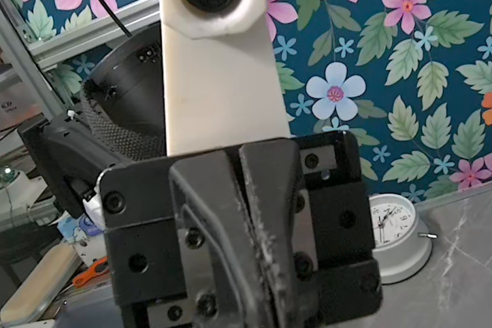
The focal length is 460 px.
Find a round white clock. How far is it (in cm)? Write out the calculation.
Pixel: (401, 252)
Endpoints: (398, 195), (404, 279)
Apparent span = sqrt((404 - 398)^2 + (279 - 195)^2) = 84 px
Real span: about 10.5 cm
Depth = focal length * real span / apparent span = 460 * 10.5 / 84 = 57.5 cm
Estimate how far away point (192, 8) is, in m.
0.153
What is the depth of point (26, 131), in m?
0.423
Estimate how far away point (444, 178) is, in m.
0.750
